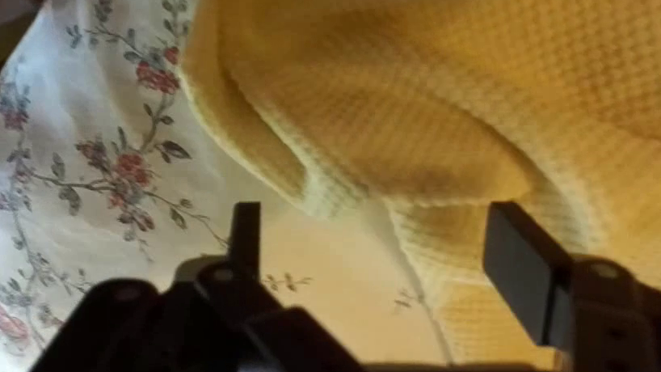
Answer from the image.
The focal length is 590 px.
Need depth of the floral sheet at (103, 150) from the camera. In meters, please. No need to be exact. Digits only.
0.30

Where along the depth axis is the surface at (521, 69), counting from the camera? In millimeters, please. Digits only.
203

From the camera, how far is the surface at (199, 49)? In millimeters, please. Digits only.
200

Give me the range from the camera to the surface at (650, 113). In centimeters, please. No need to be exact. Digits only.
20

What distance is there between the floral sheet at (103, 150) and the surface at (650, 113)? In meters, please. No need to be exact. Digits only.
0.24

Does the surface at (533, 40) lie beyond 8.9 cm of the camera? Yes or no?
Yes

